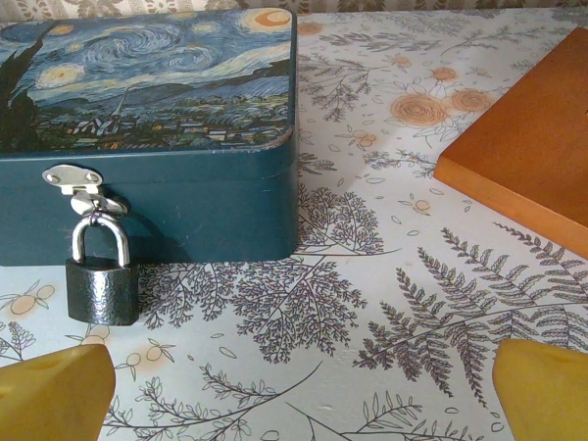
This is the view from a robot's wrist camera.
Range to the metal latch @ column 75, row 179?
Approximately 149 mm
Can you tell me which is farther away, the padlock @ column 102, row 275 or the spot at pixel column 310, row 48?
The spot at pixel column 310, row 48
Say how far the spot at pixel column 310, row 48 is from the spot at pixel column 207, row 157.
Approximately 245 mm
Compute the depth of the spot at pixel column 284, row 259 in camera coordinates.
Approximately 200 mm
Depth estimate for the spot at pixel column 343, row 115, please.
Approximately 276 mm
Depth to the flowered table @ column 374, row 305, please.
Approximately 181 mm
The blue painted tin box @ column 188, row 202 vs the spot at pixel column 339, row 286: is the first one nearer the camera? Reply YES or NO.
YES
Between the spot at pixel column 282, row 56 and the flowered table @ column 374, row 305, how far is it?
Approximately 126 mm
